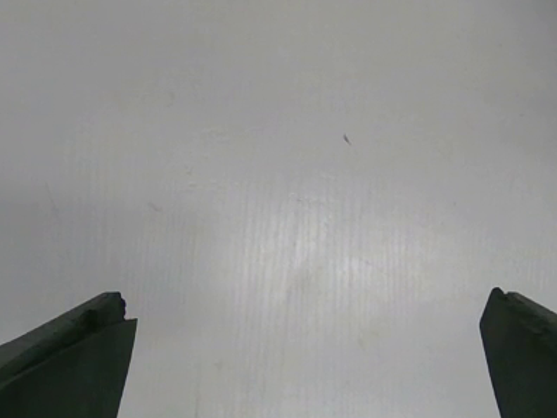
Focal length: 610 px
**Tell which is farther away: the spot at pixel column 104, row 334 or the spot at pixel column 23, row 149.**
Probably the spot at pixel column 23, row 149.

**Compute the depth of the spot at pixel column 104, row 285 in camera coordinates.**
37 centimeters.

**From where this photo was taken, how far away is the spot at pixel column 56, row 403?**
11 centimeters from the camera.

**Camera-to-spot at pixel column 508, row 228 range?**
43 centimeters from the camera.

